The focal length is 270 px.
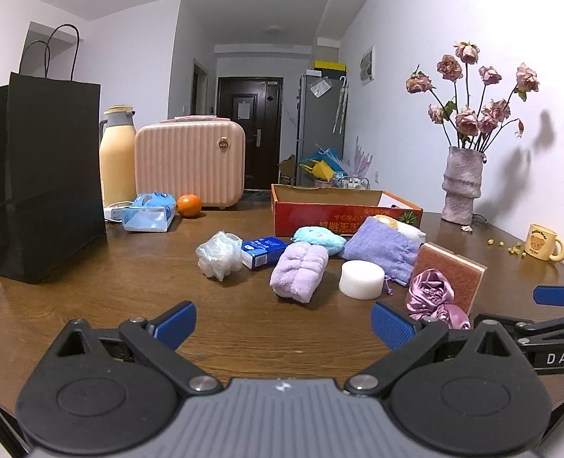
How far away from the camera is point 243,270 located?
408 millimetres

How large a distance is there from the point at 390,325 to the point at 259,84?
521.6cm

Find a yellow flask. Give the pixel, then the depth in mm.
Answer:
(117,156), 677 mm

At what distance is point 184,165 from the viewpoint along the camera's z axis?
2.259 feet

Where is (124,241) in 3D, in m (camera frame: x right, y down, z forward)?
(-0.316, 0.023, 0.488)

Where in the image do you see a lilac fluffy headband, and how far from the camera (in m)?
[300,272], 0.327 m

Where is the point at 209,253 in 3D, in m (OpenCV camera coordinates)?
(-0.095, 0.032, 0.351)

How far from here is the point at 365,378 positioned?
0.06 m

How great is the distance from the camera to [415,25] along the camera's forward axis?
1.23 metres

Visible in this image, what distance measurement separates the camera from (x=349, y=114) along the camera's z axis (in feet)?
9.54

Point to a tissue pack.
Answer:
[150,213]

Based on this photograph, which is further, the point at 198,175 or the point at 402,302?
the point at 198,175

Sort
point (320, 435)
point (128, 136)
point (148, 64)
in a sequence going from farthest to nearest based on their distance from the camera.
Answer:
point (148, 64) → point (128, 136) → point (320, 435)

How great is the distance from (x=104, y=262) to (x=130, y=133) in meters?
0.48

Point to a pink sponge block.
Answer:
[451,275]

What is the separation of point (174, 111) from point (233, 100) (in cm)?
214.0

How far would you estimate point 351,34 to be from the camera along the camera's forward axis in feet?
8.68

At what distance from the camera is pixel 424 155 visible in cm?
136.8

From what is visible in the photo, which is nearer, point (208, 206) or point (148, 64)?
point (208, 206)

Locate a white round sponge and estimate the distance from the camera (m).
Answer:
(361, 279), 0.339 m

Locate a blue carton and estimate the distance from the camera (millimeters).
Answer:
(264, 251), 413 millimeters

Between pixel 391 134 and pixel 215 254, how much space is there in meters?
1.86

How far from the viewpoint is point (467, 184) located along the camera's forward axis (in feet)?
2.29
